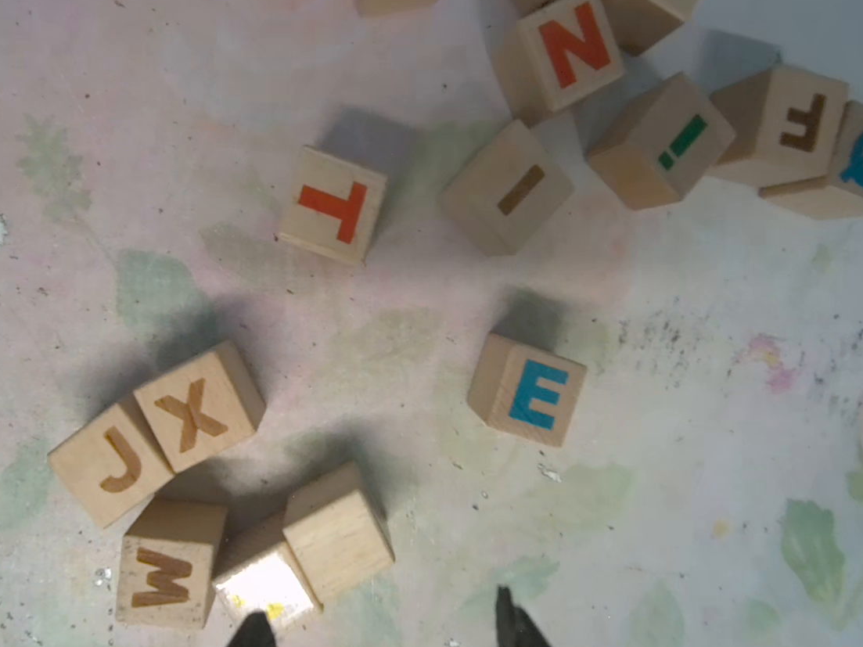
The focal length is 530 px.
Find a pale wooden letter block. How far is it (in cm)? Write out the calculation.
Location: (170, 543)
Edges: (120, 557), (212, 569)
Size in the image = √((212 − 120)² + (569 − 557)²) = 93 px
Actual size ≈ 3.1 cm
Depth = focal length × actual size ÷ size in the image = 530 × 3.1 ÷ 93 = 17.7 cm
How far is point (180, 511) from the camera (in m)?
0.20
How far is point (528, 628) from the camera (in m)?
0.09
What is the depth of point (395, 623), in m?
0.22
